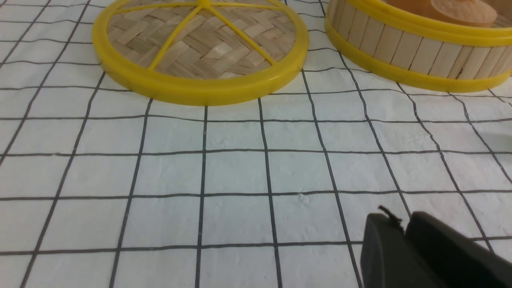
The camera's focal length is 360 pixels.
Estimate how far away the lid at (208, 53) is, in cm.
33.9
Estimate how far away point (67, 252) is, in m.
0.213
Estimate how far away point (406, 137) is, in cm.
30.9
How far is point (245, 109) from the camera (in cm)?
31.5
